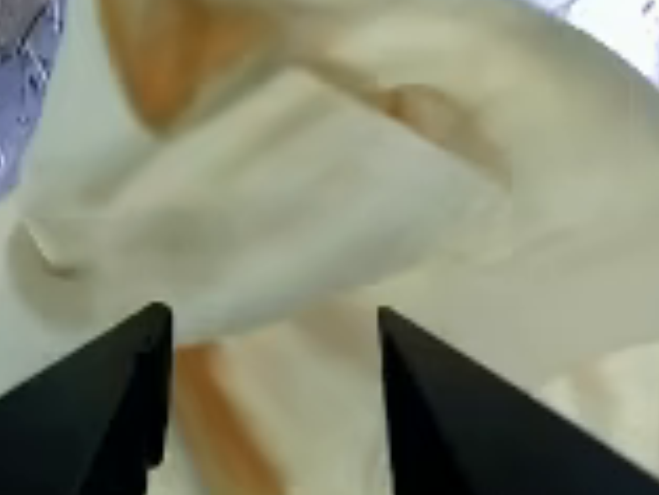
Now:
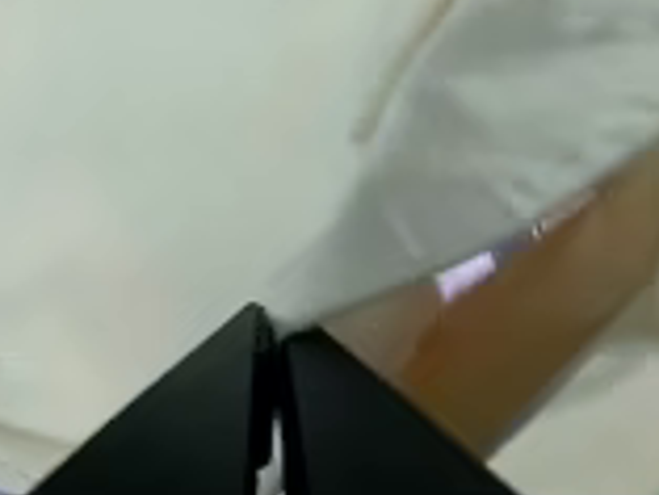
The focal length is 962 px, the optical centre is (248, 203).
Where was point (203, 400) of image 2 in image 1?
on the gripper
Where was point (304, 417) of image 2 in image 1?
on the gripper
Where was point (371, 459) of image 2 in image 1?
on the gripper
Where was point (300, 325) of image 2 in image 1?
on the gripper
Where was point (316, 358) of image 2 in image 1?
on the gripper
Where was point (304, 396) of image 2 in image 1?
on the gripper
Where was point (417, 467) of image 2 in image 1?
on the gripper
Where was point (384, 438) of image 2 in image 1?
on the gripper
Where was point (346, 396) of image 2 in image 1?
on the gripper
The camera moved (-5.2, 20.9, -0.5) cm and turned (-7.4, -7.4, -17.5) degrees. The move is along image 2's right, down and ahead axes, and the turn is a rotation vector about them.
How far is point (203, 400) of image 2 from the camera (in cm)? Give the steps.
Same point in image 1: it moves with the camera, so can't triangulate
Depth by eye ~ 12.4 cm
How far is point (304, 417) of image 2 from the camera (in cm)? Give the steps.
Same point in image 1: it moves with the camera, so can't triangulate
Depth by eye ~ 12.4 cm
